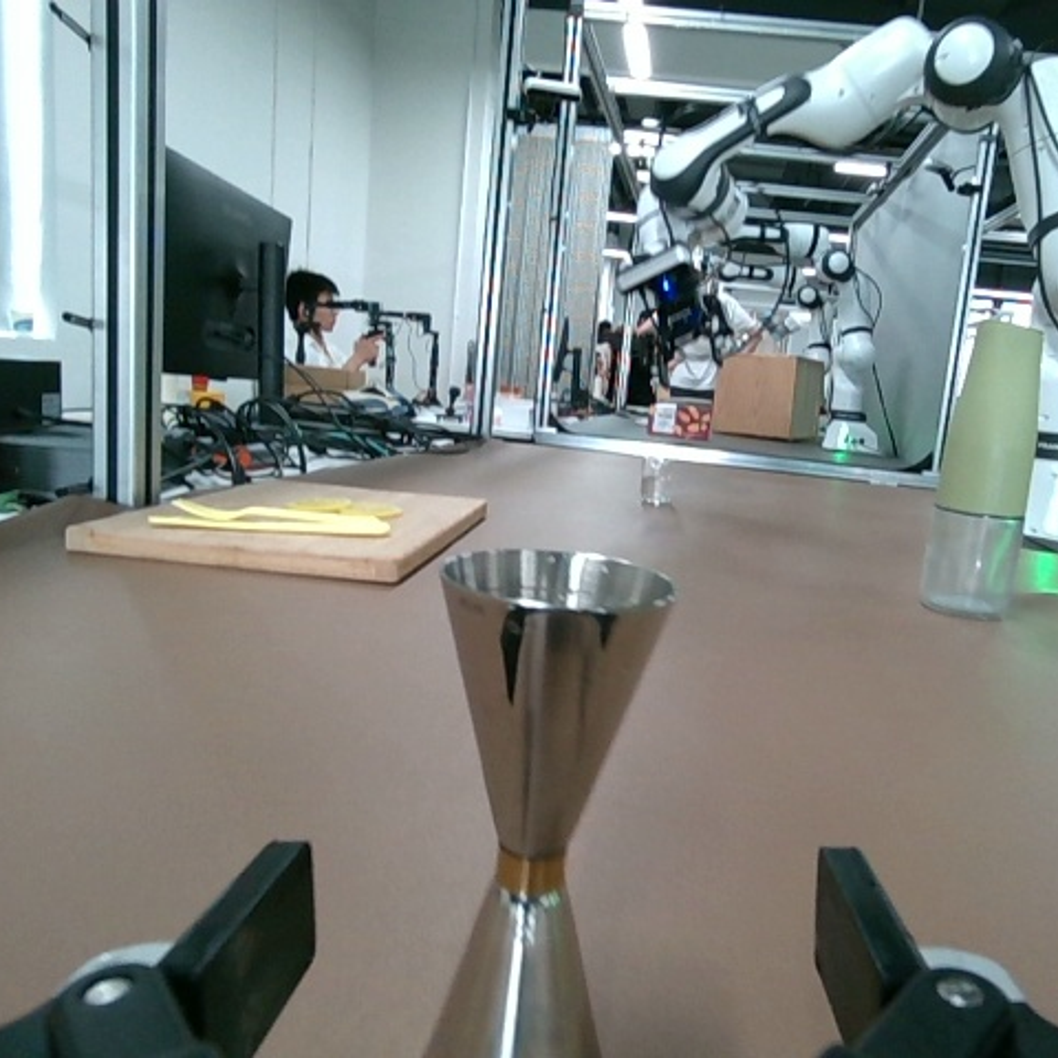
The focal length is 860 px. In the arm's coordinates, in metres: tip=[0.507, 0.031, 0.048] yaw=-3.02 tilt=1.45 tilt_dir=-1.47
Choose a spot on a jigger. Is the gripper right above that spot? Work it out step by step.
Jigger: pixel (541, 728)
Where the gripper would land: (569, 862)
Gap right in the picture ≈ -0.007 m
Gap up in the picture ≈ -0.001 m
Picture right, in the arm's axes = (cos(yaw), sin(yaw)) = (cos(-3.02), sin(-3.02)) = (-0.993, -0.121)
Picture up, in the arm's axes = (-sin(yaw), cos(yaw)) = (0.121, -0.993)
Move = gap right × picture right + gap up × picture up = -0.007 × (-0.993, -0.121) + (-0.001) × (0.121, -0.993) = (0.007, 0.002) m
New position = tip + move = (0.507, 0.031) + (0.007, 0.002) = (0.514, 0.033) m
Length of the move = √(0.007² + 0.002²) = 0.007 m
Lined up (within 0.02 m)? 0.007 < 0.02, so yes
